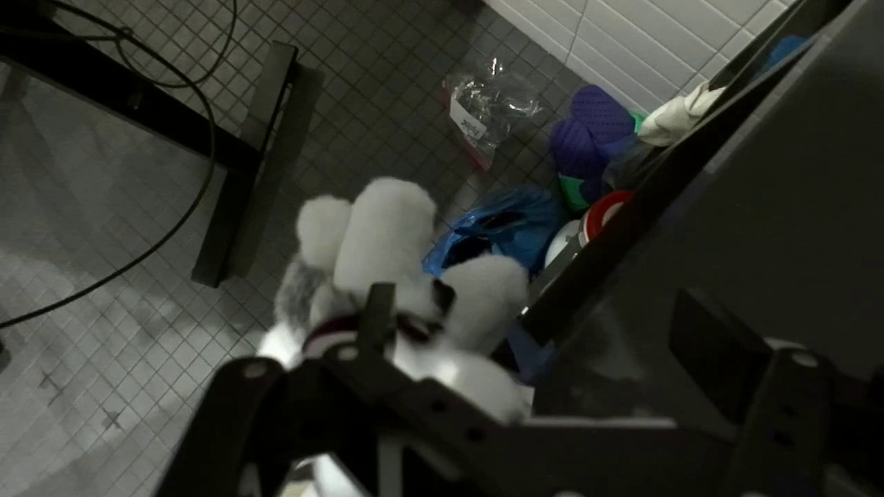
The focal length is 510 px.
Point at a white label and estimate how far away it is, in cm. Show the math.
Pixel: (467, 123)
Edge pixels: (450, 107), (481, 136)
Size in pixels = √((481 - 450)² + (136 - 107)²) = 42 px
Physical size ≈ 9.3 cm
Depth = focal length · physical size / size in pixels = 510 · 9.3 / 42 = 112.9 cm
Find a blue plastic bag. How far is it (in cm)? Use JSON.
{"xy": [511, 226], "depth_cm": 94.2}
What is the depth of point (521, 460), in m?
0.075
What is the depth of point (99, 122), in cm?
128.5
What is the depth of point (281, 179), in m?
1.222
